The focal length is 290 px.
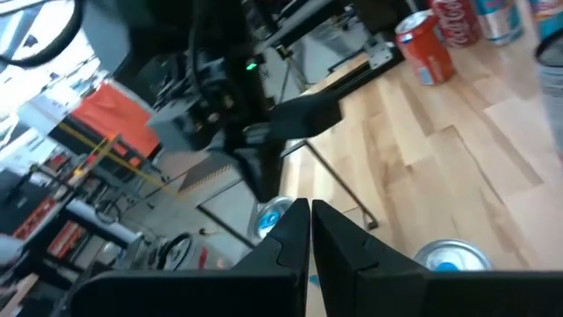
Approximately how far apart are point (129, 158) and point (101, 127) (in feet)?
3.345

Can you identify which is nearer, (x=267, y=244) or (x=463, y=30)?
(x=267, y=244)

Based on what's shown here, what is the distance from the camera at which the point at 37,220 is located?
2.531 metres

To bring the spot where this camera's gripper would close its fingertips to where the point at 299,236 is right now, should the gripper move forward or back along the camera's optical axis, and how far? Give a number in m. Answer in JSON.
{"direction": "back", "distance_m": 0.036}

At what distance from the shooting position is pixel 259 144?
0.259m

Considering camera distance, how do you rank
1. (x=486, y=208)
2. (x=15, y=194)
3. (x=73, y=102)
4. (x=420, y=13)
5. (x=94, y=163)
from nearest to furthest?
(x=486, y=208) < (x=420, y=13) < (x=15, y=194) < (x=94, y=163) < (x=73, y=102)

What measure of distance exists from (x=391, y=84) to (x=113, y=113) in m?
5.413

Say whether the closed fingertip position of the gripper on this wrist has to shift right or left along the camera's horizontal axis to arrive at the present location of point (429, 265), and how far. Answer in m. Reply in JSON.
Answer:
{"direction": "right", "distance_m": 0.092}

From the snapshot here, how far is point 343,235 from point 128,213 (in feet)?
16.333

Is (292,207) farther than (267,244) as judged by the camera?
Yes

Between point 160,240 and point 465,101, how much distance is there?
131.25 inches

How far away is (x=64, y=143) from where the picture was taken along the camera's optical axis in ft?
13.492

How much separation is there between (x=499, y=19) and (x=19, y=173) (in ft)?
11.998

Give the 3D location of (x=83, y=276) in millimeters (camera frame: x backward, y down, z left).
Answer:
(-2139, 871, 1525)

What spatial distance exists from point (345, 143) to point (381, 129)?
0.080 meters

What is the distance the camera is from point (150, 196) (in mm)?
4521

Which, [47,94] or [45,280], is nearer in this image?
[45,280]

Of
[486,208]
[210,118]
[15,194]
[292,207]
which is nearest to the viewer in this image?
[292,207]

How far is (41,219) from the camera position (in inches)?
101.09

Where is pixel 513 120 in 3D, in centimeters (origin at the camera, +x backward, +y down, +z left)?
(-37.8, -5.5, -30.8)

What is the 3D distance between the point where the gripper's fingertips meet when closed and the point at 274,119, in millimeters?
125

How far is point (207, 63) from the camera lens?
0.792 ft

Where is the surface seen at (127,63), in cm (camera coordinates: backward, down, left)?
(-18.9, -6.5, 10.5)

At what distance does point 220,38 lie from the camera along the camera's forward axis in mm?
231

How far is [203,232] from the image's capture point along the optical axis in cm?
266.1

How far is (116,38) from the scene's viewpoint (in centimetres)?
17.9

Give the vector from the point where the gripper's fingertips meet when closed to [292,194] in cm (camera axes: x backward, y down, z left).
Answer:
(-48.9, 5.0, -0.8)
